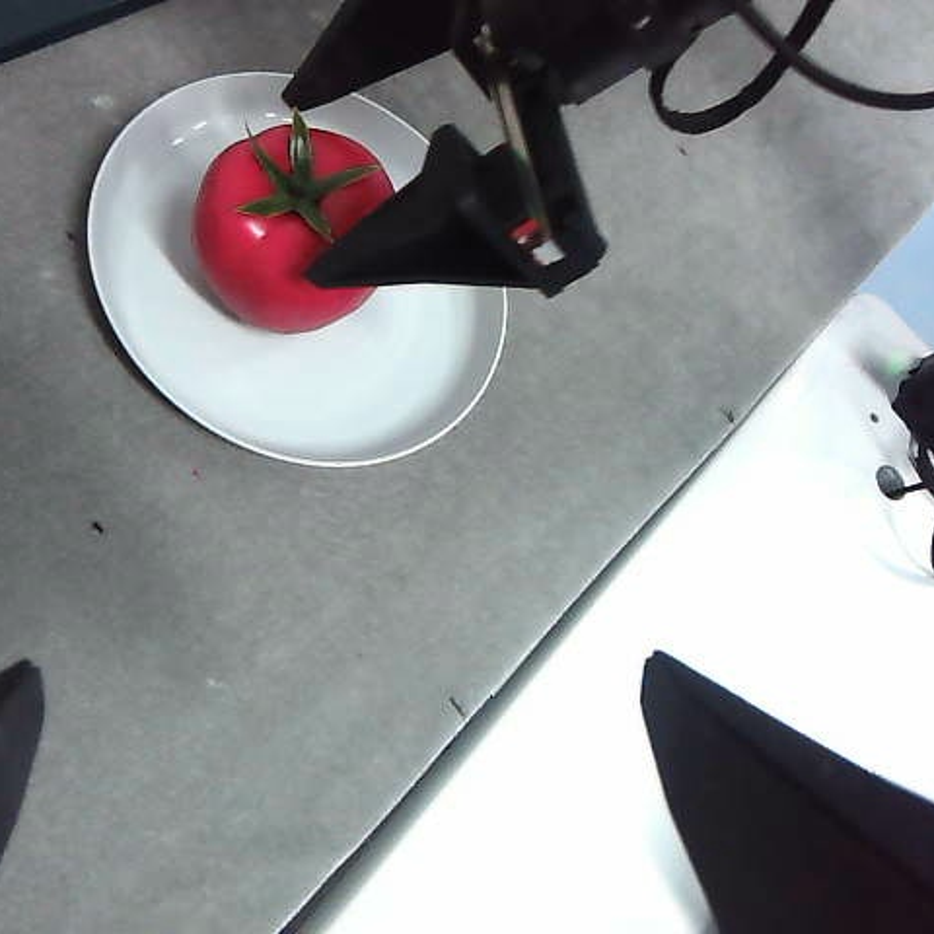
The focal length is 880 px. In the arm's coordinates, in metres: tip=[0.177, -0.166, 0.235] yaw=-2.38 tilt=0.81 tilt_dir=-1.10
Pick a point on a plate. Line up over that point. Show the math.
Plate: at (292, 401)
Going straight down, the gripper lands at: (171, 785)
Offset right in the picture ≈ 0.038 m
Offset up in the picture ≈ 0.153 m
Picture right, in the arm's axes = (cos(yaw), sin(yaw)) = (cos(-2.38), sin(-2.38)) = (-0.724, -0.690)
Picture up, in the arm's axes = (-sin(yaw), cos(yaw)) = (0.690, -0.724)
Move = offset right × picture right + offset up × picture up = 0.038 × (-0.724, -0.690) + 0.153 × (0.690, -0.724) = (0.078, -0.137) m
Target = tip + move = (0.177, -0.166) + (0.078, -0.137) = (0.255, -0.303) m
Distance to move = √(0.078² + (-0.137)²) = 0.158 m
Already lined up (within 0.02 m)? 0.158 ≥ 0.02, so no
